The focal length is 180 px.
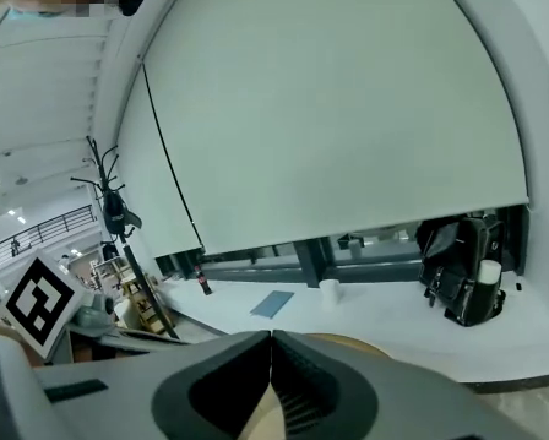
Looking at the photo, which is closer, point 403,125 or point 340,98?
point 403,125

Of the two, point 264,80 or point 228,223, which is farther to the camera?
point 228,223

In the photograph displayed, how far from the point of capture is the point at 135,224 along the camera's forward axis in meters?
1.10

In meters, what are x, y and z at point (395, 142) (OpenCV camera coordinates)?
(0.378, -0.252, 0.514)

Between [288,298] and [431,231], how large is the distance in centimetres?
72.4

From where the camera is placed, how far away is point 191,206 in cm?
130.3

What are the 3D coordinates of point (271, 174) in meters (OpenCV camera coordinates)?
(-0.014, -0.203, 0.823)

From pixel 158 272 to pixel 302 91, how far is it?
303.4cm

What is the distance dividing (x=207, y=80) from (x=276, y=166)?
0.65m

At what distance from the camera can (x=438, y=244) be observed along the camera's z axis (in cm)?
51.2

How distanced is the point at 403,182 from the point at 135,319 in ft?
8.75

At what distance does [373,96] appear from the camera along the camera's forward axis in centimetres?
50.8

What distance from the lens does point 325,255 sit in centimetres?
101.1

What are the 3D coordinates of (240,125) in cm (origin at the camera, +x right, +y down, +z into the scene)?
(-15.7, -45.1, 83.9)

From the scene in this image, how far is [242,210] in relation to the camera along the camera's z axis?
3.271 ft

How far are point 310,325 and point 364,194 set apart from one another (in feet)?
1.79

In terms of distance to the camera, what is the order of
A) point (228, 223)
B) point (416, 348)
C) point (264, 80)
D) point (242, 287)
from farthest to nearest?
point (242, 287) → point (228, 223) → point (264, 80) → point (416, 348)

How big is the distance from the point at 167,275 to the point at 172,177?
189.3 cm

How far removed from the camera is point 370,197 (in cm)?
60.6

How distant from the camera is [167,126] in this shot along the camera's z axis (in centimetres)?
121.5

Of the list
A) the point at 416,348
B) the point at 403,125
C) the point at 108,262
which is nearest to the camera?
the point at 416,348

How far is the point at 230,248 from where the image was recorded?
1.17 m
